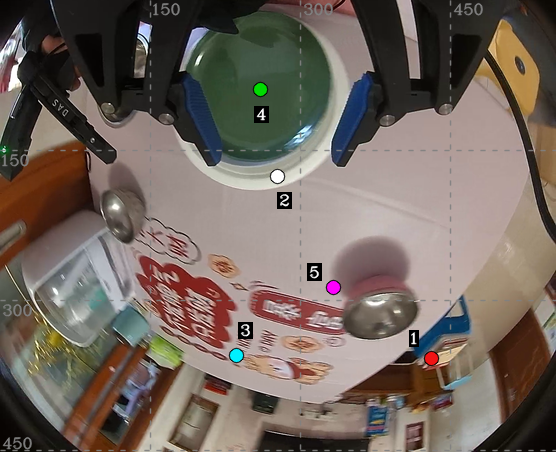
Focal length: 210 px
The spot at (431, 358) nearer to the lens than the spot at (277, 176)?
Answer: no
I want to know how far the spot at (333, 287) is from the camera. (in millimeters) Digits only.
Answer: 327
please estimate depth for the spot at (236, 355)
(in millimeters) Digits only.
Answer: 538
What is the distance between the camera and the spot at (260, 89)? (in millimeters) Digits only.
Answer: 210
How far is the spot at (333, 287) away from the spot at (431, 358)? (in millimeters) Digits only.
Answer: 954
